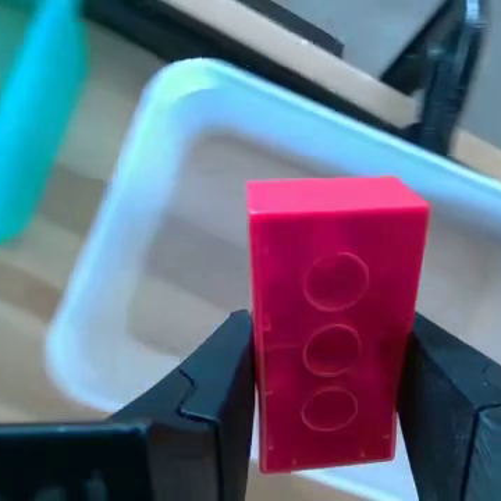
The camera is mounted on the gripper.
The physical length of the red block at (338, 228) comes to roughly 6.0 centimeters.
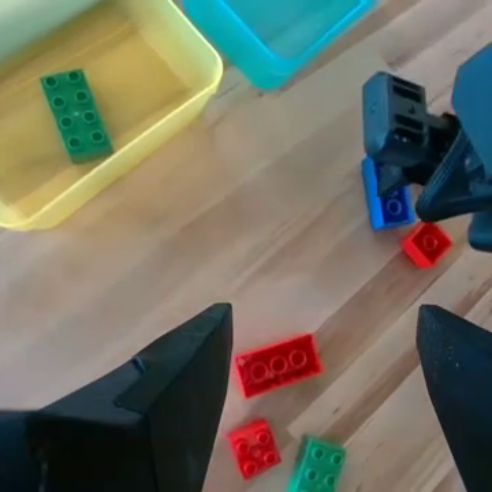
The physical length of the green block at (85, 135) comes to roughly 6.7 centimeters.
